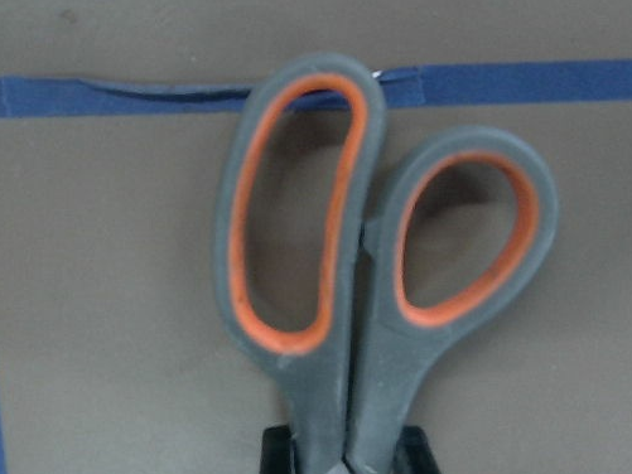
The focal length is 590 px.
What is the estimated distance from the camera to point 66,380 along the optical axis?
0.155 metres

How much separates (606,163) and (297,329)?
90 mm

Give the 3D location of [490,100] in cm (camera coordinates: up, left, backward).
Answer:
(3.4, -4.3, -14.8)

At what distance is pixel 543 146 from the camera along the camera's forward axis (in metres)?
0.151

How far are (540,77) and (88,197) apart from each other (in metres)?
0.117

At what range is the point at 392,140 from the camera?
0.490 feet

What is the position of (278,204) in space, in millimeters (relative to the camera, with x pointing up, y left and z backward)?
(8, 10, -150)

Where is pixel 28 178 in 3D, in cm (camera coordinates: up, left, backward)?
(1.5, 7.3, -14.7)

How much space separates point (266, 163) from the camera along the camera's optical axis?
0.149 m

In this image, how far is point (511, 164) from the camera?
146 millimetres

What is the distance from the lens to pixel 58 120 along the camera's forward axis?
0.477 ft

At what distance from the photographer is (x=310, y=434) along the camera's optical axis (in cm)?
15.0

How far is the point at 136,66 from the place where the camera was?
5.67 inches

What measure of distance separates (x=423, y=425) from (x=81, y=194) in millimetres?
110

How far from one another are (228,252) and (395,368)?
0.052 meters

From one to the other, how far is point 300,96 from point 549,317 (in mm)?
87

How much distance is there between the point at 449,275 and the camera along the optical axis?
6.10 inches
